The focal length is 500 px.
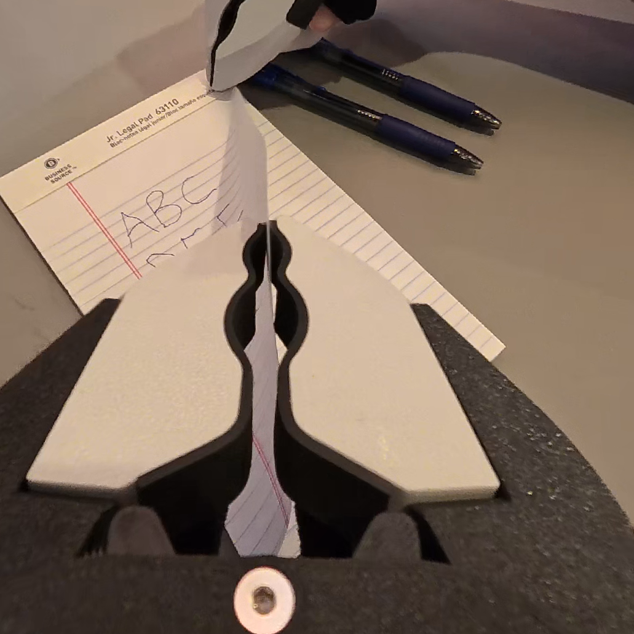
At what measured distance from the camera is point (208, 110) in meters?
0.243

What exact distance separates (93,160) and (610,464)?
0.256 metres

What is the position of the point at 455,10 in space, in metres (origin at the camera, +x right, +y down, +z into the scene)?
(0.085, -0.192, 0.294)

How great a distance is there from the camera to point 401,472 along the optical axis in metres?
0.071

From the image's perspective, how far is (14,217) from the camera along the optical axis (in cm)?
21.1

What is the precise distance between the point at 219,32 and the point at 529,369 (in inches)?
8.19

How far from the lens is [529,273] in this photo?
0.235m

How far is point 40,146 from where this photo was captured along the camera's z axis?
0.737 ft

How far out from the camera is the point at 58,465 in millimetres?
66

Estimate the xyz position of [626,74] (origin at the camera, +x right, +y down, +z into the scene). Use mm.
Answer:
(177, -144, 290)

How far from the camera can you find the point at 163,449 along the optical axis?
0.227 feet

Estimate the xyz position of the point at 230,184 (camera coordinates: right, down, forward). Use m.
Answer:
(-0.043, -0.065, 0.228)

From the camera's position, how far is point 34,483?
6.4 cm

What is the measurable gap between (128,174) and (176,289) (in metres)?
0.156

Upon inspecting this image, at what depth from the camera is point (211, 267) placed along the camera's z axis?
0.338 feet
